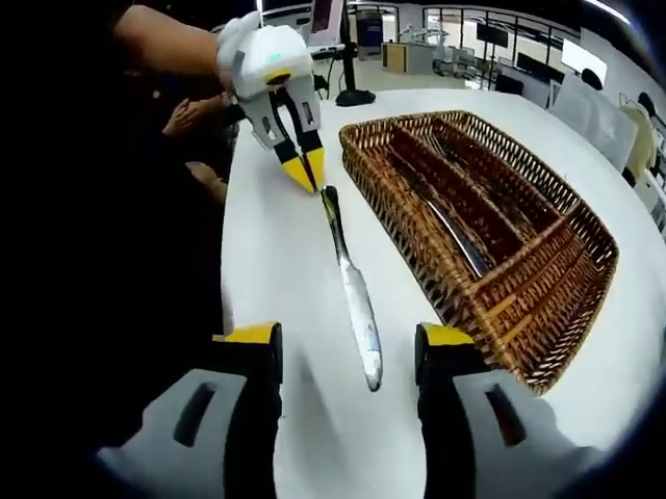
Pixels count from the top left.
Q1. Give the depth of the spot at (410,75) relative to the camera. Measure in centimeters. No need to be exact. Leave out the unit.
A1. 369

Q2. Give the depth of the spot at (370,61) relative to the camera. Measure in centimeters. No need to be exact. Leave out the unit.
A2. 514

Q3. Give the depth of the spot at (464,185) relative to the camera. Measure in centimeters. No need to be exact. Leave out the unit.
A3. 20

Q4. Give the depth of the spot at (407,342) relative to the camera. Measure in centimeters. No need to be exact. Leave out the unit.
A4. 15

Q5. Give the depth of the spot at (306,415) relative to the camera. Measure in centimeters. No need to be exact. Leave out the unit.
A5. 12

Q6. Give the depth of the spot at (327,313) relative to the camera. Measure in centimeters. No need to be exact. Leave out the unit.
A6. 17

